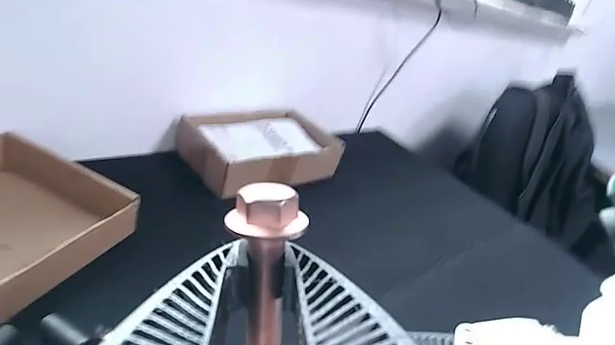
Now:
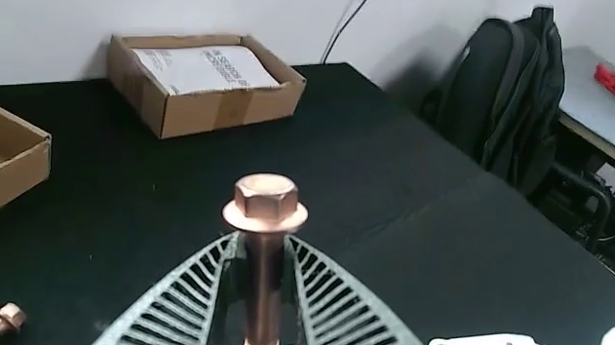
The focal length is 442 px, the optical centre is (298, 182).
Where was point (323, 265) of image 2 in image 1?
on the gripper
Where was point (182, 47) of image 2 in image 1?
[237, 122]
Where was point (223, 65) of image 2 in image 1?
[273, 135]
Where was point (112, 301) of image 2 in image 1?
out of view
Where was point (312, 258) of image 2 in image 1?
on the gripper
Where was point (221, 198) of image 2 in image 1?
hidden
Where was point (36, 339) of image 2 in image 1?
out of view
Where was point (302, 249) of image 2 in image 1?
on the gripper
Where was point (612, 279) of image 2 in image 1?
out of view
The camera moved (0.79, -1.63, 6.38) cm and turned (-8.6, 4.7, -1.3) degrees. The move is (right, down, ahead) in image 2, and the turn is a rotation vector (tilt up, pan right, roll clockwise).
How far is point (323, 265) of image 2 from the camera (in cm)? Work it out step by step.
Same point in image 1: it moves with the camera, so can't triangulate
Depth by eye ≈ 11.0 cm
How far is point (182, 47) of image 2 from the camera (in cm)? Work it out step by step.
Same point in image 1: (237, 122)
Lens distortion: small
With the camera's turn undone = (237, 122) rotated by (8.6, -4.7, 1.3) degrees = (199, 49)
Disparity in x = 199 − 182 = 17 px
Pixels from centre = 199 − 298 = -99 px
Depth = (focal length × move right − pixels from centre × move ahead) ÷ disparity = (442 × 0.79 − (-99) × 6.38) ÷ 17 = (349.18 − (-631.62)) ÷ 17 = 980.8 ÷ 17 = 57.7 cm
